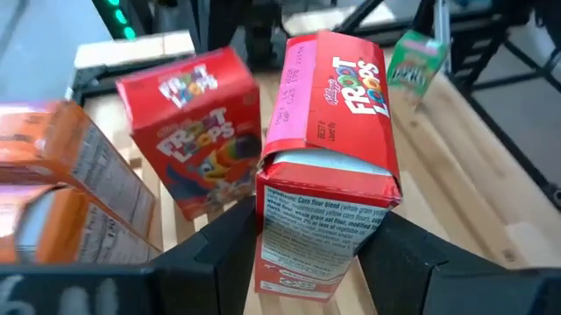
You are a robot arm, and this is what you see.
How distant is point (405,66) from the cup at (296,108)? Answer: can't see any cup
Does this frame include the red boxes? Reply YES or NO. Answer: YES
